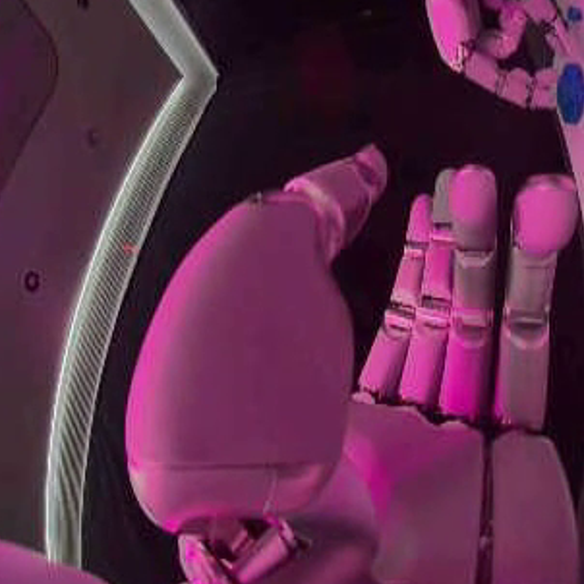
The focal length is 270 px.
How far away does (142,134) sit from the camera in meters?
0.952

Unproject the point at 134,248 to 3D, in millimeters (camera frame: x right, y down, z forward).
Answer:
(-673, -128, 1019)

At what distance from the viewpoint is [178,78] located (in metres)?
0.974

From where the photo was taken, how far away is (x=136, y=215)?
99.7 centimetres

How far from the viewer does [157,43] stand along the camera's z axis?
32.92 inches

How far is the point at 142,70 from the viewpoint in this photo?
0.845 metres

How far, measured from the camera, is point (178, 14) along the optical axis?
816 millimetres

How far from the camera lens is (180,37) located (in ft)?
2.888

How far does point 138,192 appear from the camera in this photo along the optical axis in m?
0.981

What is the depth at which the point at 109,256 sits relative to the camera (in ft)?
3.114
